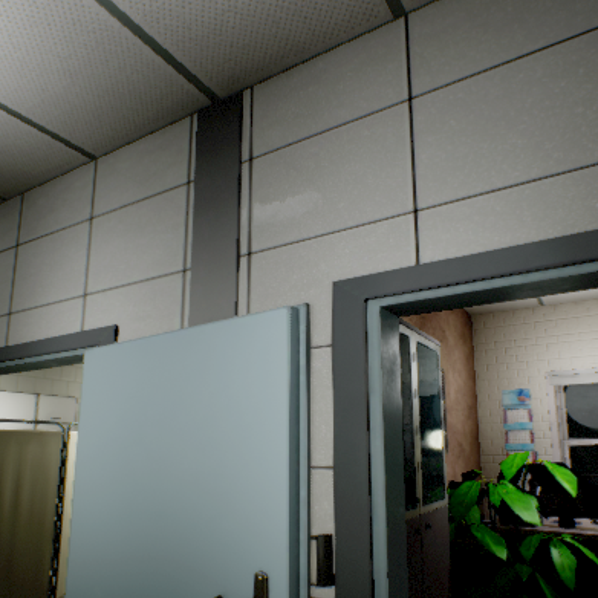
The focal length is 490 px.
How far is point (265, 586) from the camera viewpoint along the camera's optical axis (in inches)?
63.5

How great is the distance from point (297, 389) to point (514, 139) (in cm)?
119

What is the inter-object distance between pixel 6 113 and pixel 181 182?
1004 millimetres

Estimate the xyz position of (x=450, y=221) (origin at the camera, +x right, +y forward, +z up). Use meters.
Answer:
(0.57, 1.85, 0.28)

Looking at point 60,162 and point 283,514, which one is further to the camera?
point 60,162

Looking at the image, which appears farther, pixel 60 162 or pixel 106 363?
pixel 60 162

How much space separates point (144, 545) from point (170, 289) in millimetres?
1241

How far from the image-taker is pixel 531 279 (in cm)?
163

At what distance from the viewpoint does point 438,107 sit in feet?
6.58

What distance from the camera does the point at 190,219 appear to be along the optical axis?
104 inches

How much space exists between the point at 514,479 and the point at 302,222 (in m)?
2.80

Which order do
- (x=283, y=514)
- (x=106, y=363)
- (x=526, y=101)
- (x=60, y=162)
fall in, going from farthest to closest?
1. (x=60, y=162)
2. (x=106, y=363)
3. (x=526, y=101)
4. (x=283, y=514)

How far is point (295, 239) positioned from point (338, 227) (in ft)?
0.71

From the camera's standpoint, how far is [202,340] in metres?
2.13

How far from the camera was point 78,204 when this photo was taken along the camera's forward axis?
326cm

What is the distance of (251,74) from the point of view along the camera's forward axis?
2524 millimetres

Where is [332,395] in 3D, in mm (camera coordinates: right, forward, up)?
(138, 1925, -395)

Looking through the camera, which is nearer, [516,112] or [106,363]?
[516,112]

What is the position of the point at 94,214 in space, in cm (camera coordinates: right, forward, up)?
(-124, 314, 49)

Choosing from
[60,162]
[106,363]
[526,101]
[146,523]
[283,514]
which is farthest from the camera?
[60,162]

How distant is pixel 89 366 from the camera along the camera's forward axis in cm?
265

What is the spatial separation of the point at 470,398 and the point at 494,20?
4910mm

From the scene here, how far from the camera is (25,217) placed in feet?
11.8
